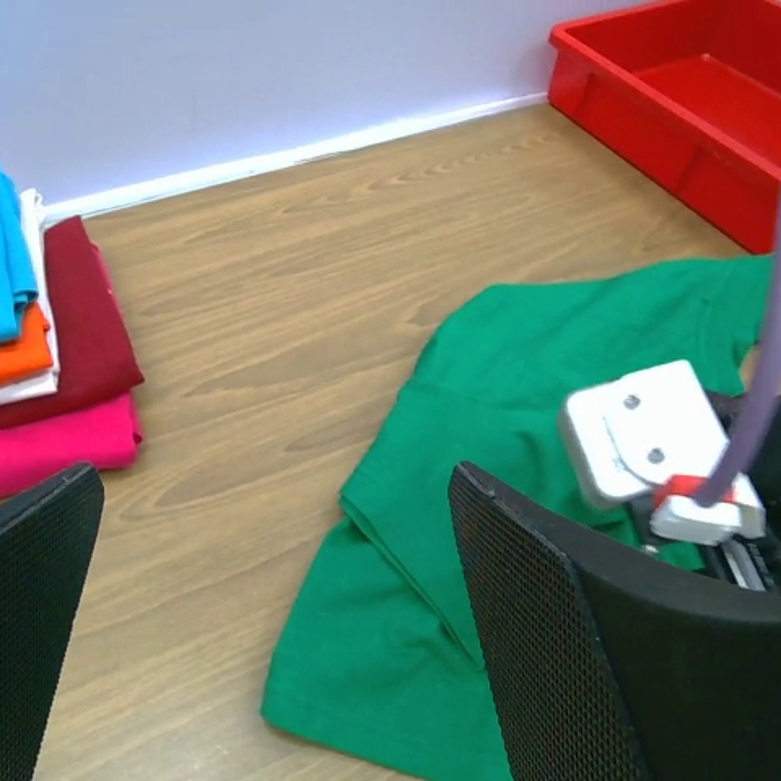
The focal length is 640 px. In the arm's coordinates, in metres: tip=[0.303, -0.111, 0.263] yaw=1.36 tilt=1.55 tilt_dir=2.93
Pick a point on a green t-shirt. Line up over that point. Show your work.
Green t-shirt: at (376, 674)
Going straight down, the gripper lands at: (284, 714)
Offset right in the picture ≈ 0.050 m
Offset up in the picture ≈ 0.020 m
Picture right, in the arm's axes = (cos(yaw), sin(yaw)) = (cos(1.36), sin(1.36)) = (0.209, 0.978)
Picture up, in the arm's axes = (-sin(yaw), cos(yaw)) = (-0.978, 0.209)
Move = offset right * picture right + offset up * picture up = 0.050 * (0.209, 0.978) + 0.020 * (-0.978, 0.209) = (-0.009, 0.053) m
Target = tip + move = (0.303, -0.111) + (-0.009, 0.053) = (0.294, -0.058) m
Length of the move = sqrt((-0.009)^2 + 0.053^2) = 0.054 m
Lined up to begin with (within 0.02 m)? 0.054 >= 0.02, so no
